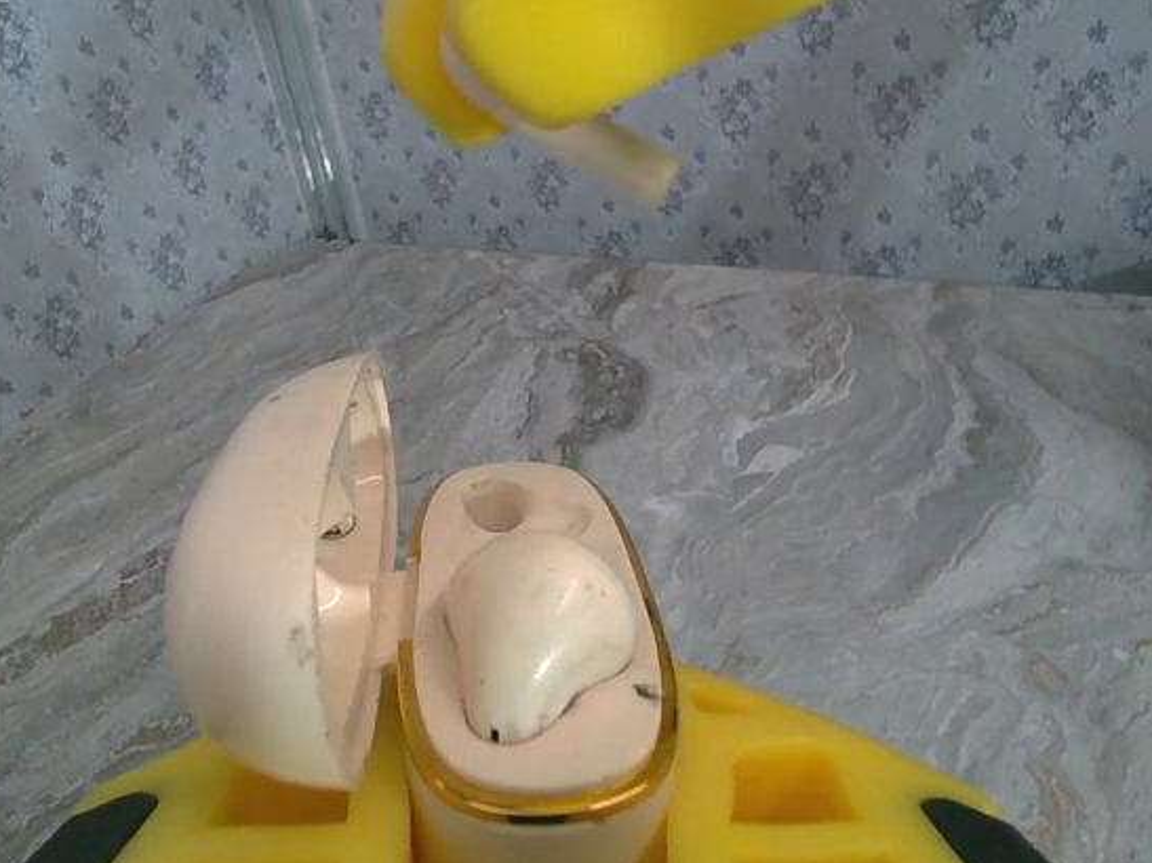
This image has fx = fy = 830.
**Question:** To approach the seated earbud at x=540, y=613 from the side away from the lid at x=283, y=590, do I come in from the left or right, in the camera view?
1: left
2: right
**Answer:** 2

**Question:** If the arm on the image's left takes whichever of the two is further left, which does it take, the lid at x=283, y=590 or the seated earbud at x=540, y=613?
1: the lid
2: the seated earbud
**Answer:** 1

